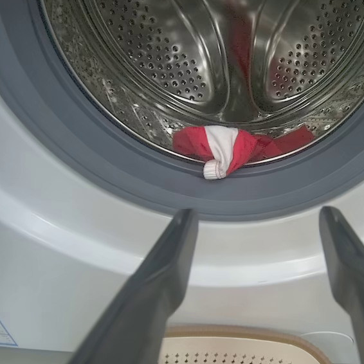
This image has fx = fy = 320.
Prompt: If I'm looking through this camera, how far away is the spot at (332, 40) (centimeters)?
Response: roughly 49.4 centimeters

Prompt: If I'm looking through this camera, how far away is the spot at (72, 156) (centimeters)?
Response: roughly 28.1 centimeters

Prompt: If I'm looking through this camera, how far away is the spot at (162, 167) (centimeters)?
Response: roughly 32.1 centimeters

